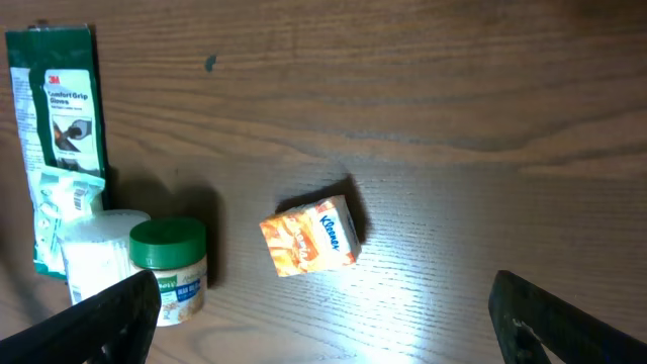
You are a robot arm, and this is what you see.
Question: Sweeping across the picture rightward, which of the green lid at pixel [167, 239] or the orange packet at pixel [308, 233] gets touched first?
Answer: the green lid

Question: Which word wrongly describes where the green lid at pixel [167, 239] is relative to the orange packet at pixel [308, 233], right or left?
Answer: right

